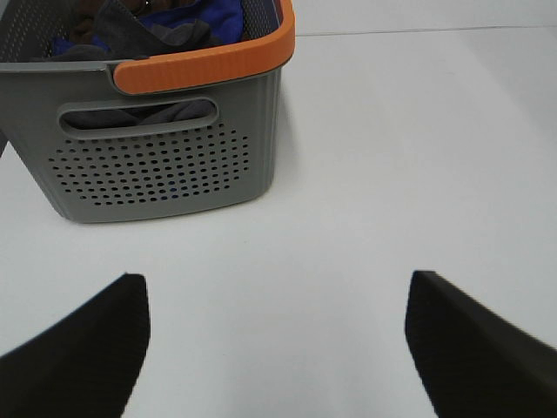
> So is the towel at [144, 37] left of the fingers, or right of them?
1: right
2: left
2: left
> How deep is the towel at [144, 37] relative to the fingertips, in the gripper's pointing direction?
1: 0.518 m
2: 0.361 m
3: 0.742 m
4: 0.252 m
2: 0.361 m
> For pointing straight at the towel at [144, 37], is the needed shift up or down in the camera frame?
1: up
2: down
1: up
